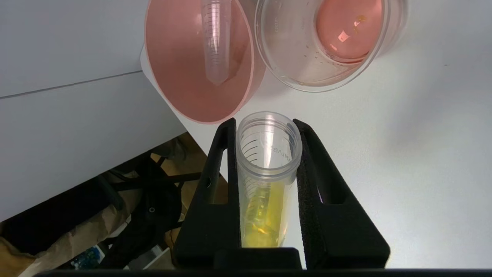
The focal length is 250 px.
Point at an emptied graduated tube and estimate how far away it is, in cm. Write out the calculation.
Position in the image: (216, 40)
Endpoints: (204, 42), (229, 42)
Size in pixels = 229 - 204 = 25 px
Physical size ≈ 2.8 cm
Distance from the camera = focal length × physical size / size in pixels = 250 × 2.8 / 25 = 28.0 cm
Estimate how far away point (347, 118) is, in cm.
26.2
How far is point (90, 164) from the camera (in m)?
0.60
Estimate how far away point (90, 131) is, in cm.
48.8
